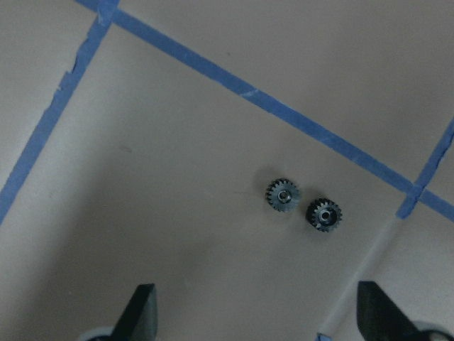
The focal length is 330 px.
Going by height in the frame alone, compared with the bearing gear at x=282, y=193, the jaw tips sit lower.
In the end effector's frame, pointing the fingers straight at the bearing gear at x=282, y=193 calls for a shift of 24 mm to the right and 35 mm up.
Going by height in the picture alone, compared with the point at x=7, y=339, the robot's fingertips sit higher.
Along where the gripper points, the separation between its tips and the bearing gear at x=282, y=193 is 68 mm.
